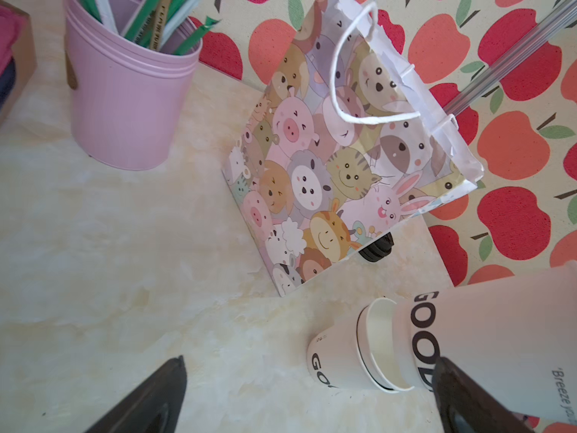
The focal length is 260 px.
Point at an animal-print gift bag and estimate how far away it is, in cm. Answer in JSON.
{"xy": [350, 154], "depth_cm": 25.2}
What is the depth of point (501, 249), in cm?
68.7
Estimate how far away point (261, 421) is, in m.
0.282
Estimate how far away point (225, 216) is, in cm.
37.5
